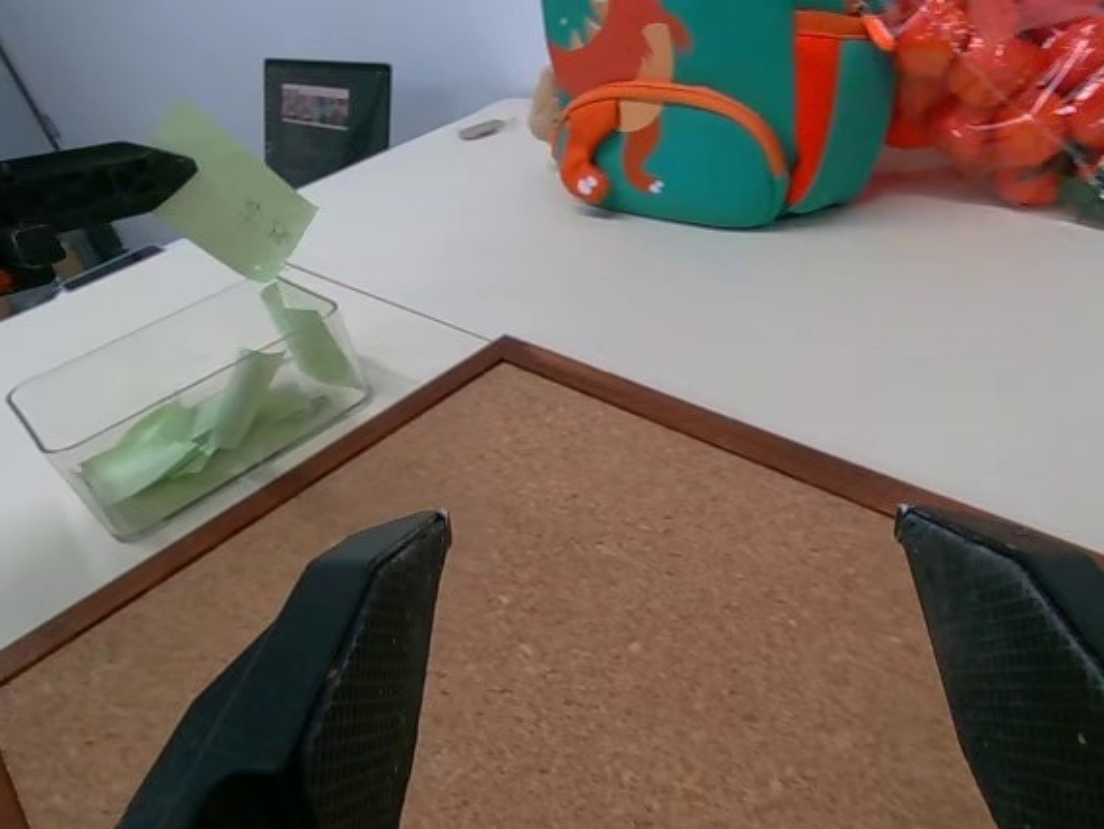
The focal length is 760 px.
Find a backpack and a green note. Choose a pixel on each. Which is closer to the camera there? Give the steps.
Backpack: pixel (735, 115), depth ≈ 43.9 cm
Green note: pixel (235, 208), depth ≈ 34.3 cm
Depths: 34.3 < 43.9
Answer: green note
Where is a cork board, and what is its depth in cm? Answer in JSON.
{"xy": [688, 727], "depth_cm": 21.7}
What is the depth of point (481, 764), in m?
0.218
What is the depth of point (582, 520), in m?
0.291
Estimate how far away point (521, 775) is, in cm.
21.4
